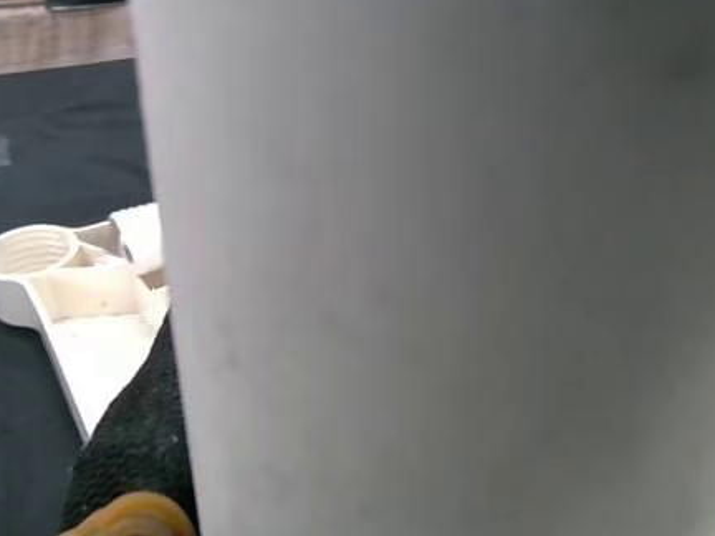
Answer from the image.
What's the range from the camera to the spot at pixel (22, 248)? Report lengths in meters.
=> 0.380 meters.
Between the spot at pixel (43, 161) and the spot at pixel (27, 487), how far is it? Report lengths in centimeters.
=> 33.0 centimeters.
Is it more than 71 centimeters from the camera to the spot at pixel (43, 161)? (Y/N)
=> N.
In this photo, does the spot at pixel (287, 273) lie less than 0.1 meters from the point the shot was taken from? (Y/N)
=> Y.
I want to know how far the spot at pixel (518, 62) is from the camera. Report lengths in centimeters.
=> 4.5 centimeters.
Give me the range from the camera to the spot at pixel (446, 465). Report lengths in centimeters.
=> 5.9 centimeters.
